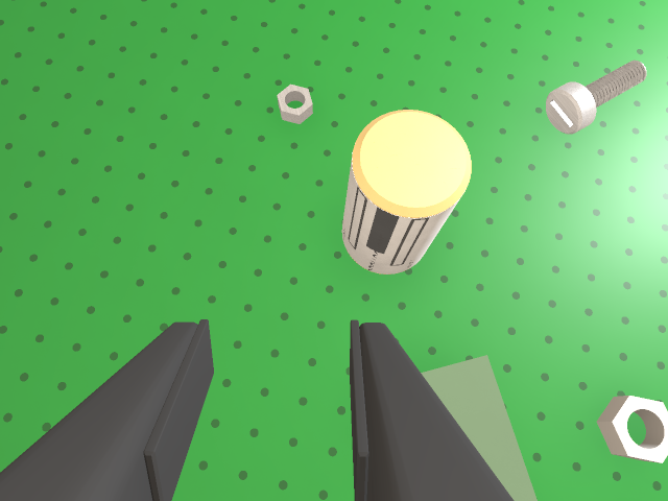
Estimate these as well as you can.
Measured from the camera, the nut seen at (652, 421) is 35.6 cm away.
Looking through the camera, the can seen at (402, 188) is about 28.1 cm away.
The nearer to the camera, of the spot at (663, 422) and the bolt seen at (582, 101), is the spot at (663, 422).
The distance between the lens and the spot at (302, 139) is 42.6 cm.
The depth at the spot at (267, 69) is 44.5 cm.
